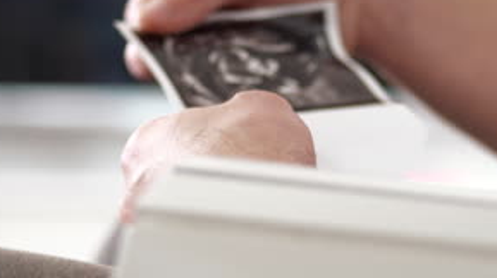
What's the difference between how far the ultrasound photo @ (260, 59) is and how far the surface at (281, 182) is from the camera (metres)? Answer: roughly 0.222 m
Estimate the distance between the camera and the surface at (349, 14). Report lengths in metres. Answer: roughly 0.722 m
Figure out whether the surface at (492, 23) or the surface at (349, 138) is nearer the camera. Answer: the surface at (349, 138)
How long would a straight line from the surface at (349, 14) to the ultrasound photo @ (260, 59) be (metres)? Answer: roughly 0.100 m
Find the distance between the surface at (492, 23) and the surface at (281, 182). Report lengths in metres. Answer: roughly 0.349 m
